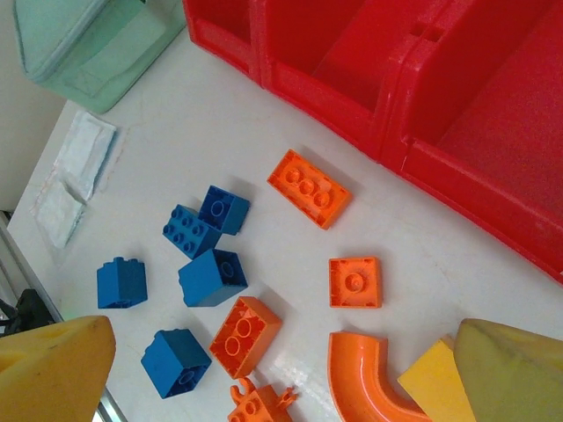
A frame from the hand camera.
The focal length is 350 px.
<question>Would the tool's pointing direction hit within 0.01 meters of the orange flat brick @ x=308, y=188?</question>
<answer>no</answer>
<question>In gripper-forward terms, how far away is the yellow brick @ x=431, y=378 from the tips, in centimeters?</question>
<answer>4.7</answer>
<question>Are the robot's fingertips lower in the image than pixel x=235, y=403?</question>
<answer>no</answer>
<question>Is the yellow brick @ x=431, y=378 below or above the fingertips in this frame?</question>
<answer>below</answer>
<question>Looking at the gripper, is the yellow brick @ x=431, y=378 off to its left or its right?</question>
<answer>right</answer>
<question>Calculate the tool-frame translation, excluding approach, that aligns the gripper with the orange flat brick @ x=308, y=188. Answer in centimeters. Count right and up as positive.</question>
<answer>1.8, -3.0</answer>
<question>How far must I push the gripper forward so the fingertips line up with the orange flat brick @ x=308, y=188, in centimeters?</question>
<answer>17.1</answer>
